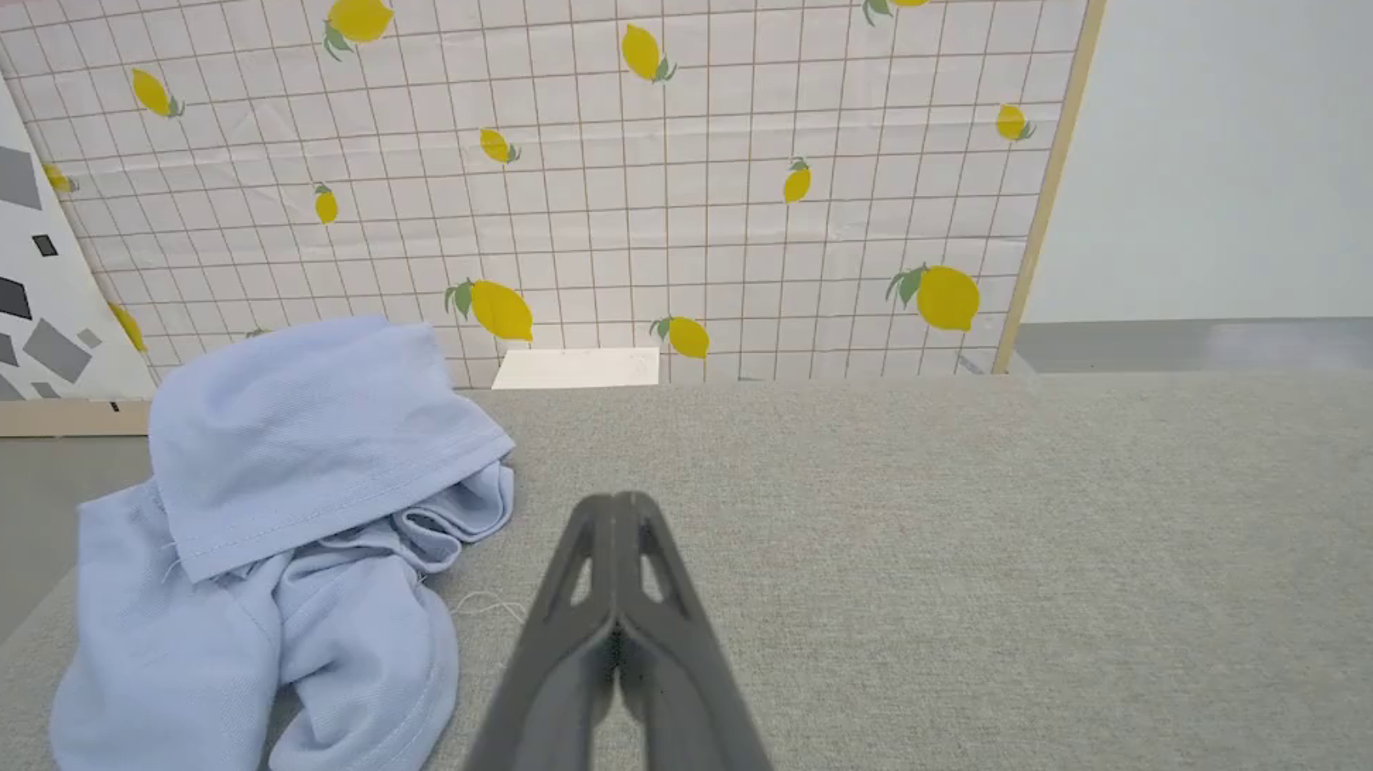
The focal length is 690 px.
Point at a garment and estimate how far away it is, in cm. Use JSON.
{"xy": [319, 496], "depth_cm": 27.1}
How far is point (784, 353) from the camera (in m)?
0.952
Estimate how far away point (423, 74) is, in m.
0.782
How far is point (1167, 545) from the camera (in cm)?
28.7
